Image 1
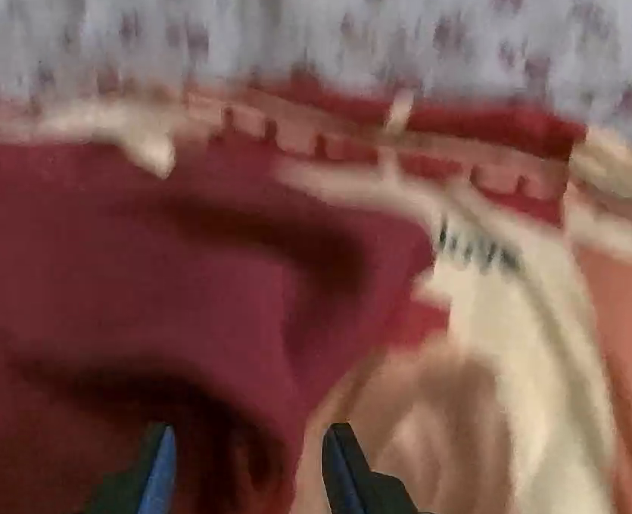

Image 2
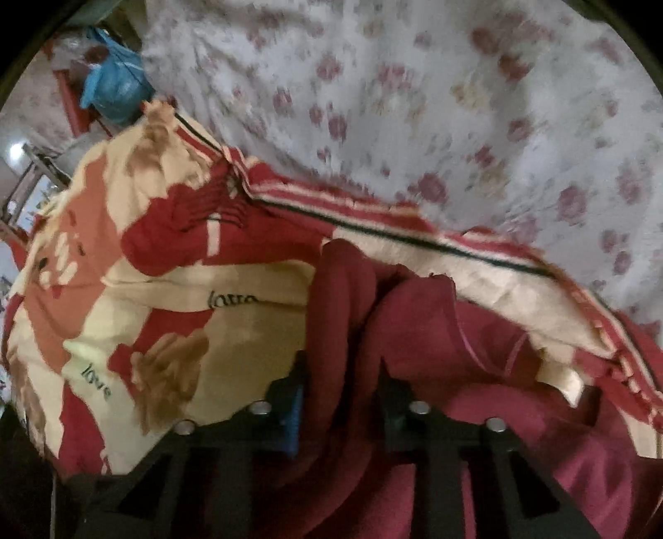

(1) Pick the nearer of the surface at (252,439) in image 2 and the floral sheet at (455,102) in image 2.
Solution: The surface at (252,439) in image 2, by the look of it.
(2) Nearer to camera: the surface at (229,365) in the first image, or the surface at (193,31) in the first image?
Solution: The surface at (229,365) in the first image is closer to the camera.
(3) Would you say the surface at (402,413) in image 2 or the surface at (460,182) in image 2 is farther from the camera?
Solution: The surface at (460,182) in image 2 is more distant.
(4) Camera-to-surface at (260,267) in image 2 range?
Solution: It's roughly 208 millimetres from the lens.
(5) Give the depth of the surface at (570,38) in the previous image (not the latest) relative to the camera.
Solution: 285 millimetres, roughly.
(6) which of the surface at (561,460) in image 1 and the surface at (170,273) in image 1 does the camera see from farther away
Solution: Looks like the surface at (170,273) in image 1.
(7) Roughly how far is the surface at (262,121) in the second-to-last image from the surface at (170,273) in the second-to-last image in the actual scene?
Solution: They're about 170 millimetres apart.
